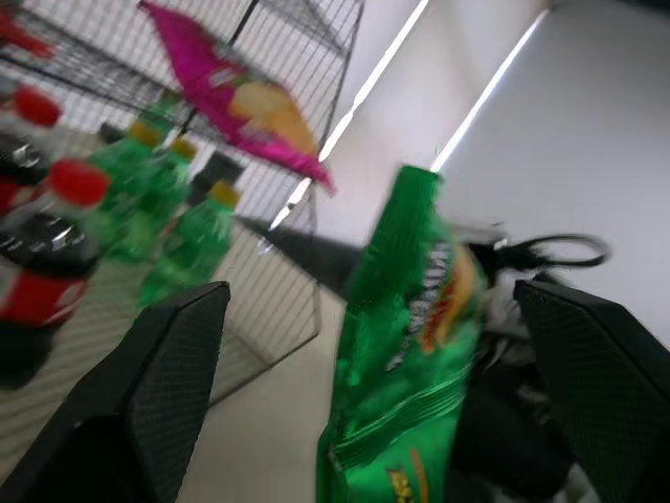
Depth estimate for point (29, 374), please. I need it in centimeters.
About 27.4 centimeters.
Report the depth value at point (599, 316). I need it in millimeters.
About 73 millimeters.
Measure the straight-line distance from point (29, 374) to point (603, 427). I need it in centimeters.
About 32.9 centimeters.
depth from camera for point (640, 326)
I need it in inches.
About 2.8 inches.
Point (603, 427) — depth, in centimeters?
About 7.0 centimeters.
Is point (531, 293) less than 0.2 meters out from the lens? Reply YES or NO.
YES.
